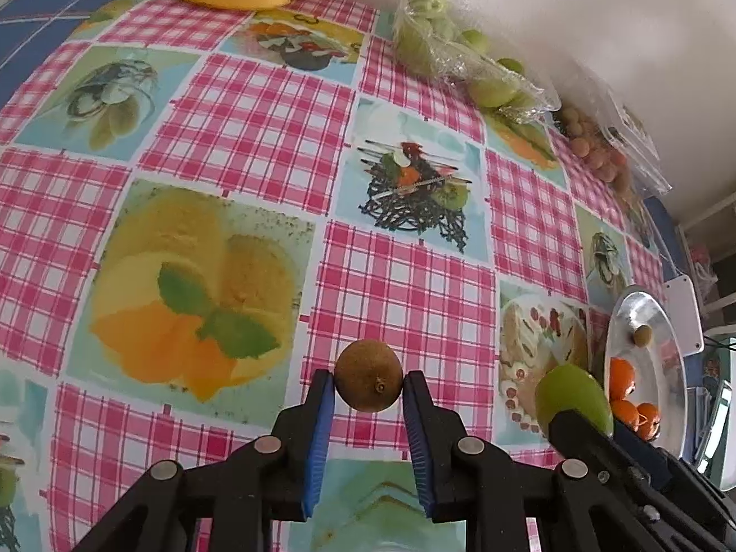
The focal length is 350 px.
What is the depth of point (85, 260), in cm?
13.5
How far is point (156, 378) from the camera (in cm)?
13.4
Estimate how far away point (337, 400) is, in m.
0.163
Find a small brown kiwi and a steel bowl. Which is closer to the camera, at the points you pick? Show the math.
Small brown kiwi: at (369, 370), depth ≈ 11.4 cm
Steel bowl: at (656, 363), depth ≈ 29.0 cm
Compare the depths: 11.4 < 29.0
Closer to the camera: small brown kiwi
